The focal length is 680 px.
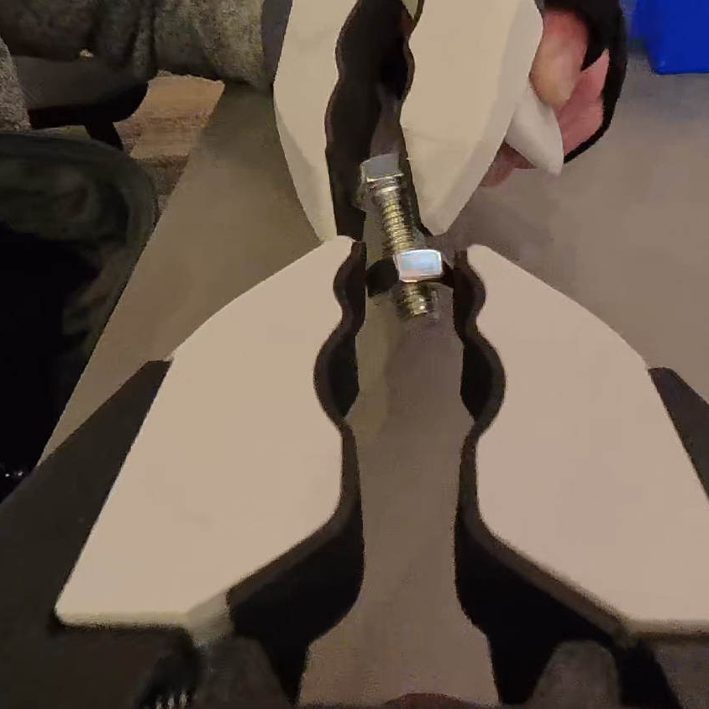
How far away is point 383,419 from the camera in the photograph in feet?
0.807

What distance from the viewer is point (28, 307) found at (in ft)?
1.092

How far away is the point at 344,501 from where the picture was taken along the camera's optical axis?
0.078 meters

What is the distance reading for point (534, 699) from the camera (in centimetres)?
6.0

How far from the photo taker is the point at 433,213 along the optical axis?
0.136m

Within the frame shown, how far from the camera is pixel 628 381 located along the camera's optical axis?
91mm

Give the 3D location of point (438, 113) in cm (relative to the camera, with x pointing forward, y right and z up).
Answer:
(13.6, 1.8, 5.1)

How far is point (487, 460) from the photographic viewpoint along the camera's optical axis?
0.081m

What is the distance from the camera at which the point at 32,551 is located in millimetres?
75

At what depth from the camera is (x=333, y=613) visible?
81 millimetres
